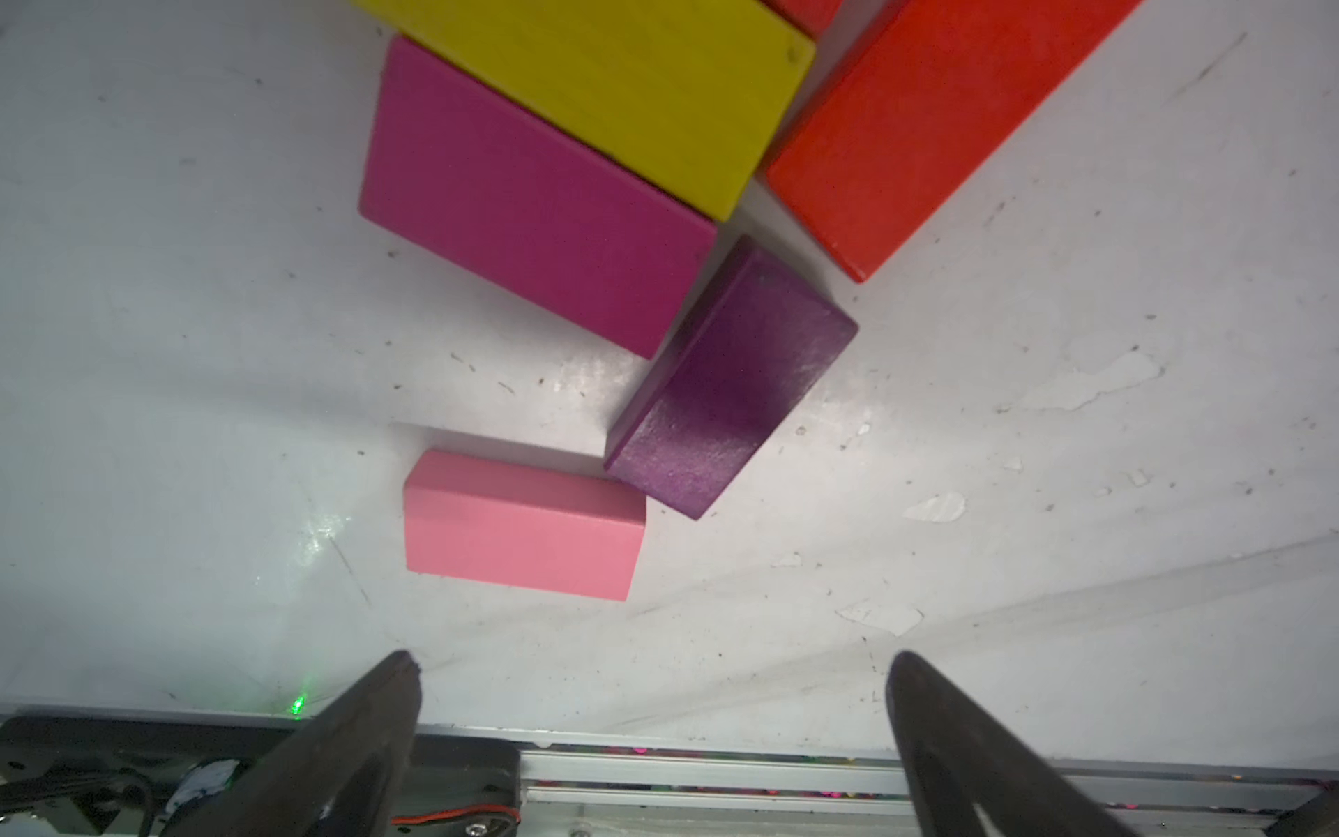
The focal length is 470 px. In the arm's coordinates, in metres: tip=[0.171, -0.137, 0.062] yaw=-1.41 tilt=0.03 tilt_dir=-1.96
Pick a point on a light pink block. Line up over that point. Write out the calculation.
Light pink block: at (522, 526)
Where the gripper would land: (654, 513)
Error right in the image: about -0.033 m
Error up in the image: about 0.009 m, ignoring height (the point only appears below the landing spot because of the viewpoint)
Image right, in the arm's axes = (cos(yaw), sin(yaw)) = (cos(-1.41), sin(-1.41)) = (0.160, -0.987)
Image up, in the arm's axes = (-sin(yaw), cos(yaw)) = (0.987, 0.160)
Move = error right * image right + error up * image up = -0.033 * (0.160, -0.987) + 0.009 * (0.987, 0.160) = (0.004, 0.034) m
New position = tip + move = (0.171, -0.137) + (0.004, 0.034) = (0.175, -0.103) m
Distance to move = sqrt(0.004^2 + 0.034^2) = 0.034 m
Already lined up (within 0.02 m)? 0.034 >= 0.02, so no
